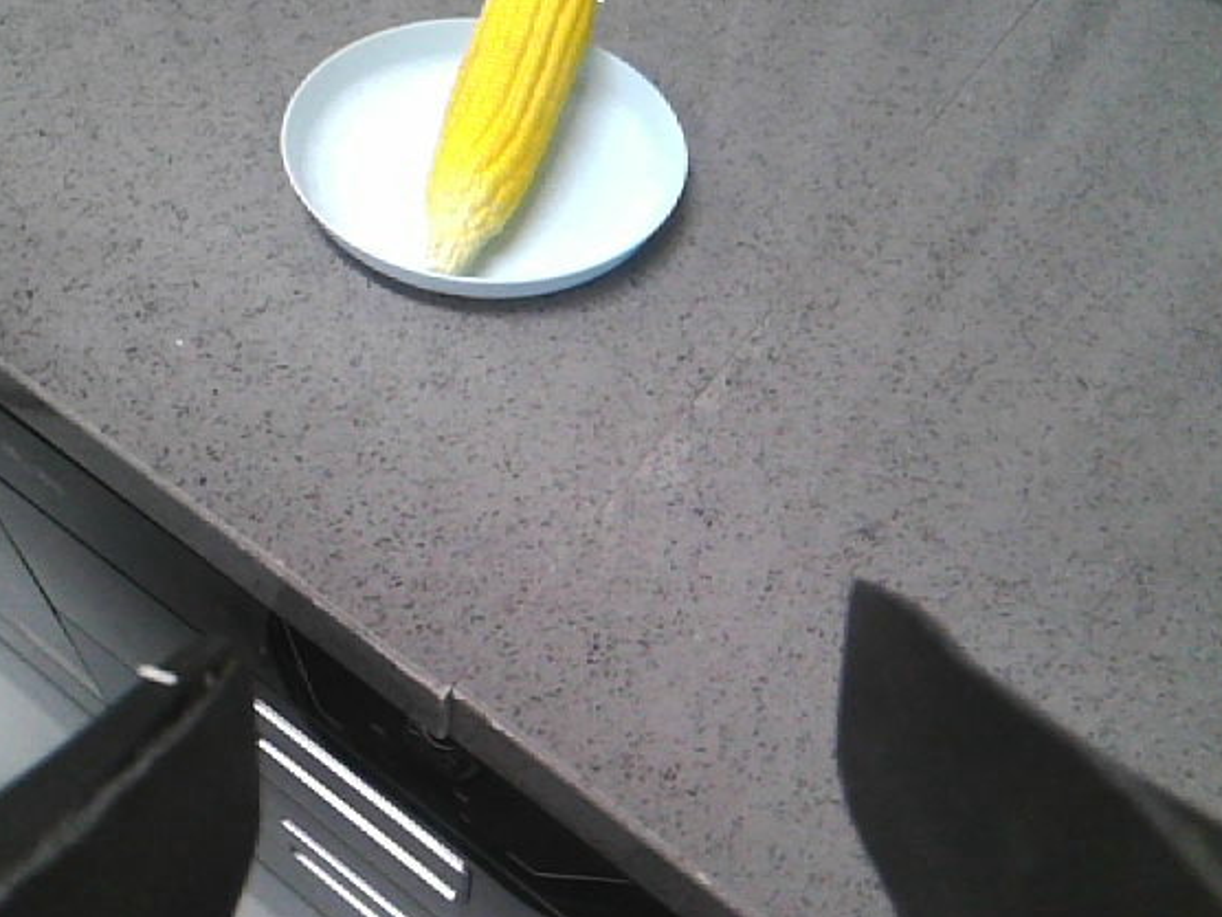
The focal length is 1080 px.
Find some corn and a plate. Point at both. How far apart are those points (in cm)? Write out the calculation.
Corn: at (528, 45), depth: about 47.9 cm
Plate: at (361, 122), depth: about 51.5 cm
Offset across the image: about 8.3 cm
Depth offset = 51.5 - 47.9 = 3.6 cm
Distance = sqrt(offset across the image^2 + depth offset^2) = sqrt(8.3^2 + 3.6^2) = 9.0 cm
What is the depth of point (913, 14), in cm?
61.8
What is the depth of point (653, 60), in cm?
57.1
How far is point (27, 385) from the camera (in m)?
0.415
